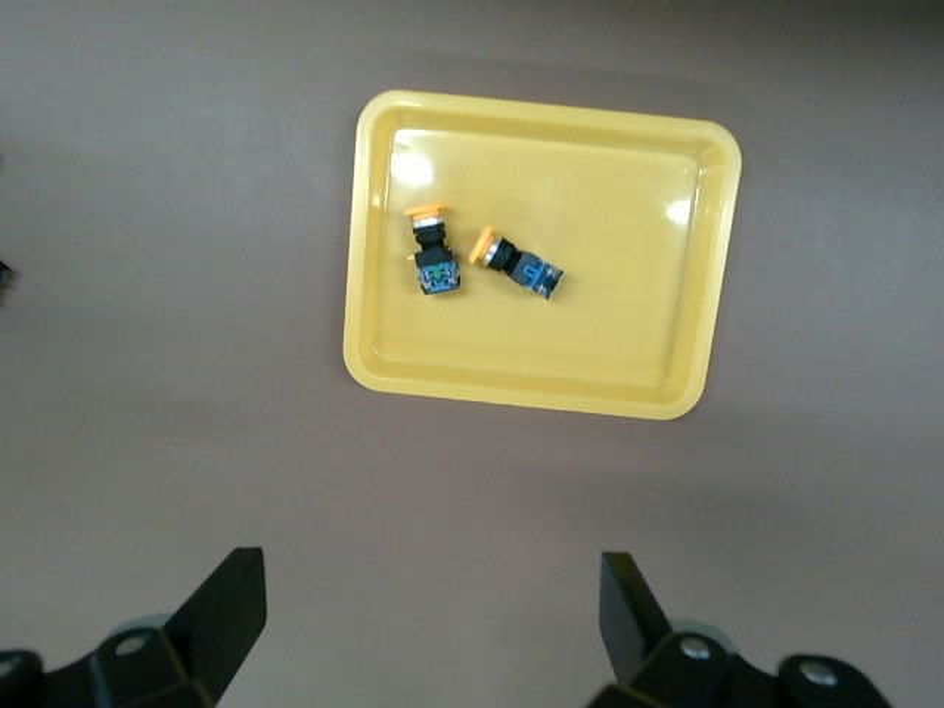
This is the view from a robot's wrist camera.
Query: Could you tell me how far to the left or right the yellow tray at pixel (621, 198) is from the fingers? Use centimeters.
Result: 14.9 centimeters to the right.
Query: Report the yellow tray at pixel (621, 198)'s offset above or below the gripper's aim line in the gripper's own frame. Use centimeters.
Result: 16.2 centimeters up.
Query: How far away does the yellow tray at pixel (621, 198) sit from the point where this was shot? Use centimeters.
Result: ~52.6 centimeters.
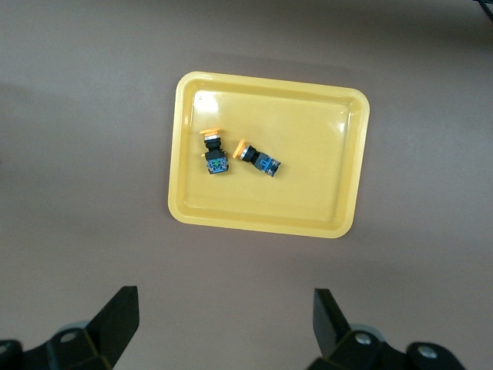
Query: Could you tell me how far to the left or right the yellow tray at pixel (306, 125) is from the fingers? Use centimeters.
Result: 12.1 centimeters to the right.
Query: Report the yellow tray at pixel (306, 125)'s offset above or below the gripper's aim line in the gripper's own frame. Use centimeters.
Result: 12.6 centimeters up.
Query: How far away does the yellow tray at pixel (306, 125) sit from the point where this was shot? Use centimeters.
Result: ~54.5 centimeters.
